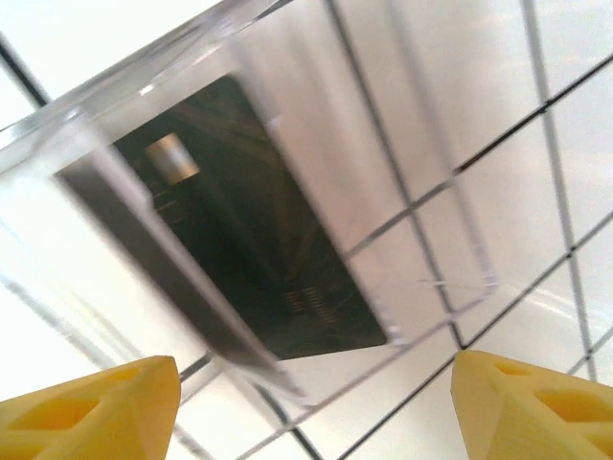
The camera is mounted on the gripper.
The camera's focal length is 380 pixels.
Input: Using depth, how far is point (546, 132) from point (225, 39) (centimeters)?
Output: Around 17.7 centimetres, point to point.
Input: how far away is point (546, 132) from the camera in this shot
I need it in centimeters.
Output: Somewhere near 20.4 centimetres.
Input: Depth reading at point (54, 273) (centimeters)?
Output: 12.0 centimetres or so.
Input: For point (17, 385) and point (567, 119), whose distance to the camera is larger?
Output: Point (567, 119) is deeper.
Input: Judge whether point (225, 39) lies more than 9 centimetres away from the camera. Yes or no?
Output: yes
